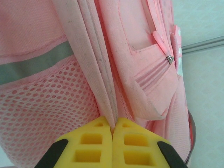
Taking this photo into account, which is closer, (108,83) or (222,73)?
(108,83)

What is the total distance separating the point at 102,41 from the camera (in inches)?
3.07

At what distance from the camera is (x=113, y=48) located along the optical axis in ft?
0.310

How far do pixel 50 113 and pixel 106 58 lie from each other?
0.183 feet

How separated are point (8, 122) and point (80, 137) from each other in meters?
0.049

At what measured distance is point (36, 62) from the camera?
0.278ft

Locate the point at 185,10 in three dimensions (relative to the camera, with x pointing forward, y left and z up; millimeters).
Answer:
(457, -249, 247)

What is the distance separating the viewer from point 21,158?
0.091 metres

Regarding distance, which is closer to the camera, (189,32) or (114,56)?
(114,56)

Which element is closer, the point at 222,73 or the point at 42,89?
the point at 42,89

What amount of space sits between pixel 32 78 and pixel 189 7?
53.1 cm

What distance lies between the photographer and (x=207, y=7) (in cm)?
44.2

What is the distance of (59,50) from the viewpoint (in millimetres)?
86

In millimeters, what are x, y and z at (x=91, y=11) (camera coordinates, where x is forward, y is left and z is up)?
(73, 11, 38)

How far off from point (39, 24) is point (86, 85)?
0.048 meters

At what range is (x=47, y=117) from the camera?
96 millimetres

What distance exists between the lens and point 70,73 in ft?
0.294
